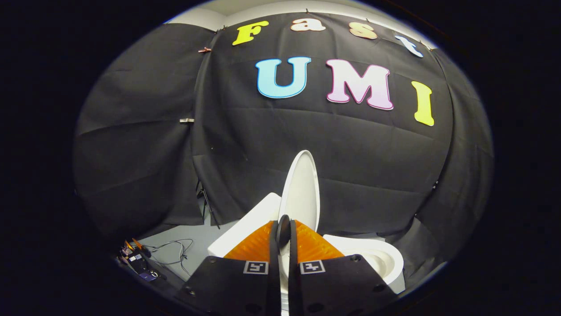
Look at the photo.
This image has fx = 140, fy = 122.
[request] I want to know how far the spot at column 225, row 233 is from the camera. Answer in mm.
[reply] Maybe 334 millimetres.
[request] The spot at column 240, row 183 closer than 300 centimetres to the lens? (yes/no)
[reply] yes
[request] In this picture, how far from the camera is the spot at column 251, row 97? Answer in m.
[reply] Maybe 0.837 metres.
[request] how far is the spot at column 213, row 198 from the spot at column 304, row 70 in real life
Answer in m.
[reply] The distance is about 1.349 metres.
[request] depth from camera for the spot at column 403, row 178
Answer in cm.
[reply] It's about 66.4 centimetres away.
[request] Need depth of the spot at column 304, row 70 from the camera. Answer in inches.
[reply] It's roughly 26.7 inches from the lens.
